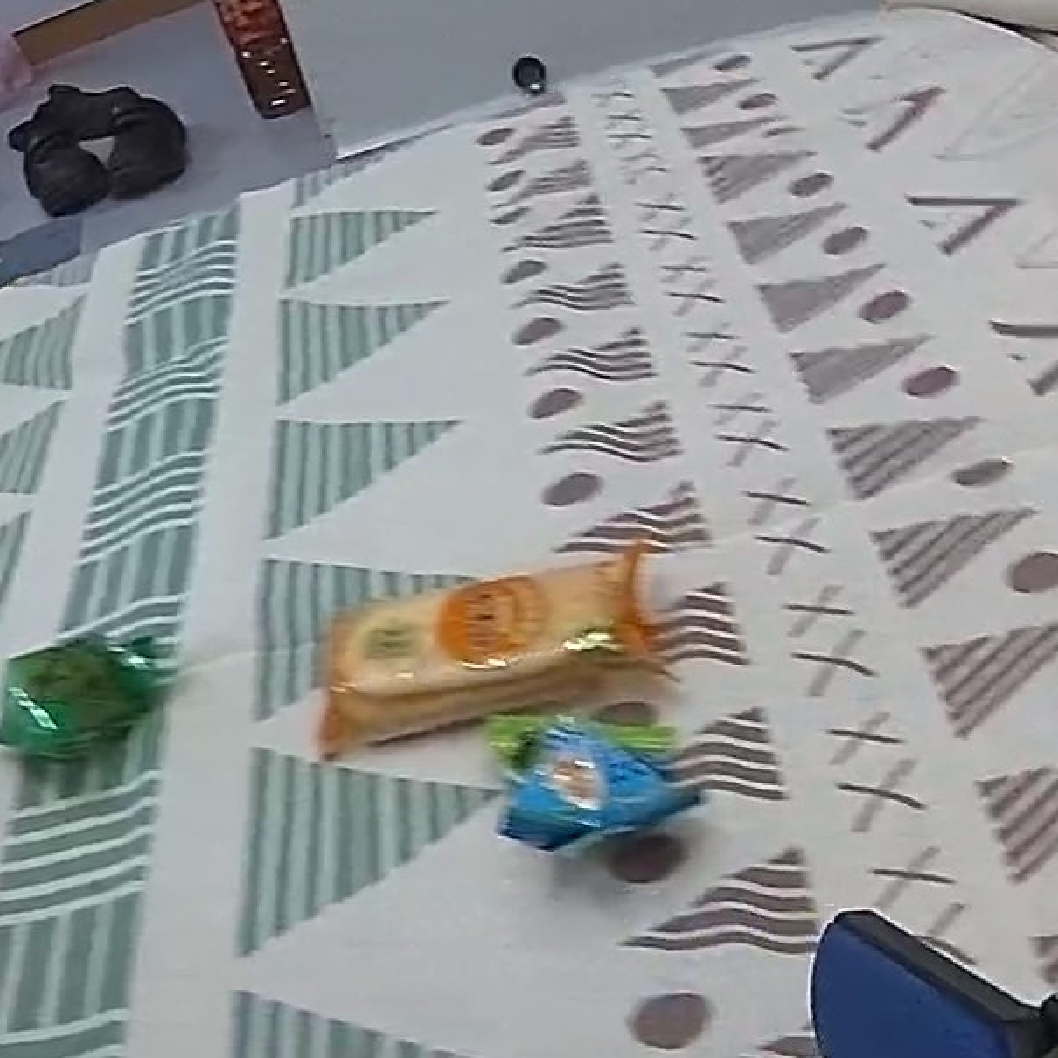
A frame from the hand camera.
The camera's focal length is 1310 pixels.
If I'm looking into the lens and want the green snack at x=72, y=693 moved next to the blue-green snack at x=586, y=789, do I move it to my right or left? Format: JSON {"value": "left"}
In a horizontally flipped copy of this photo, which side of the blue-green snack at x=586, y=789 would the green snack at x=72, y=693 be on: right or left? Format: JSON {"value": "right"}
